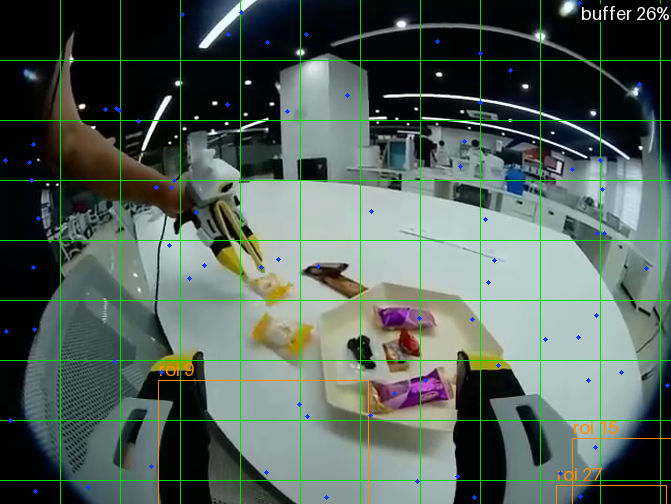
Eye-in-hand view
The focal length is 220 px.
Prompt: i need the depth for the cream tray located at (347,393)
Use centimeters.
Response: roughly 18.0cm

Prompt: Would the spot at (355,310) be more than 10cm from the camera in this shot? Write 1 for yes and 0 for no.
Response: 1

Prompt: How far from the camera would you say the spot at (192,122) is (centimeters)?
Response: roughly 402.1cm

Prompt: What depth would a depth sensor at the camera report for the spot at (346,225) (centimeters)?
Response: roughly 64.2cm

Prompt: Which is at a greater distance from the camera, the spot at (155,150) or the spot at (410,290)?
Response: the spot at (155,150)

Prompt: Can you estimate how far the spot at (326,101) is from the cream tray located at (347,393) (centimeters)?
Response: roughly 307.2cm

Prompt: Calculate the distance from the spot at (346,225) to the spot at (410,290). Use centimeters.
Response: roughly 37.8cm

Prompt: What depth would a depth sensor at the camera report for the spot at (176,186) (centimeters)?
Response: roughly 29.9cm

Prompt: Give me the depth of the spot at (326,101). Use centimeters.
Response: roughly 237.1cm

